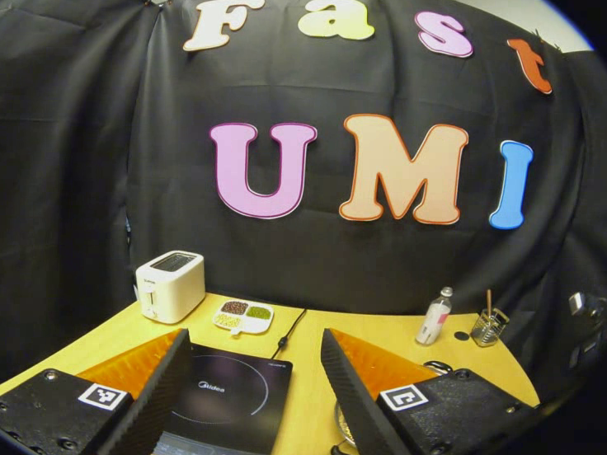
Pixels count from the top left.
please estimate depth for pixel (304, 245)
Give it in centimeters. 71.4cm.
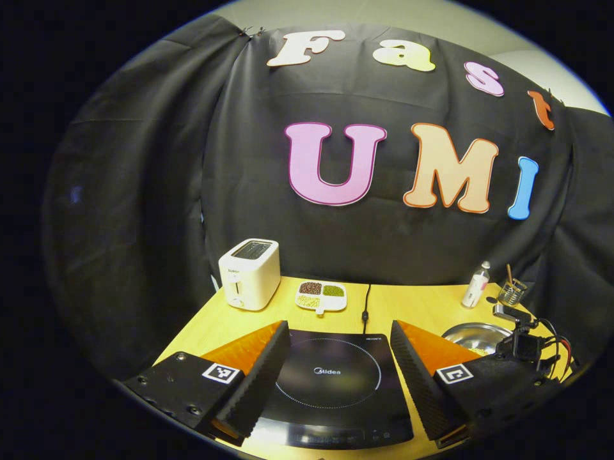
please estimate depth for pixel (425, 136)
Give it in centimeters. 45.8cm.
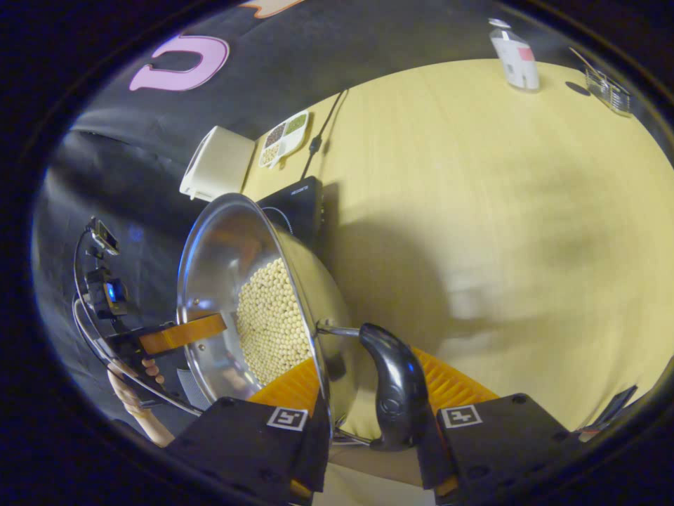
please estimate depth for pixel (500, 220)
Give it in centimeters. 19.7cm.
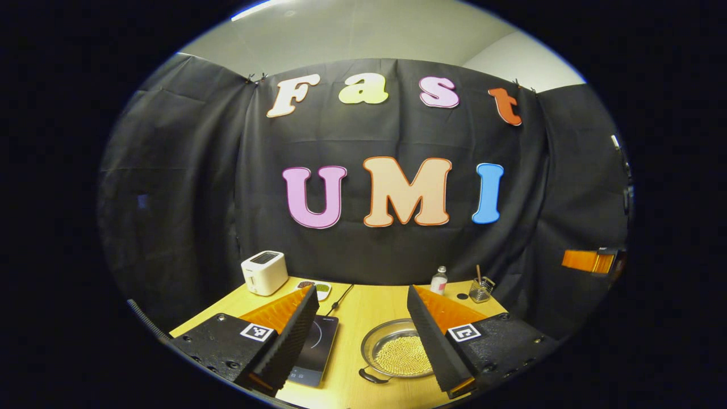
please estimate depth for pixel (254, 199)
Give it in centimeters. 78.3cm.
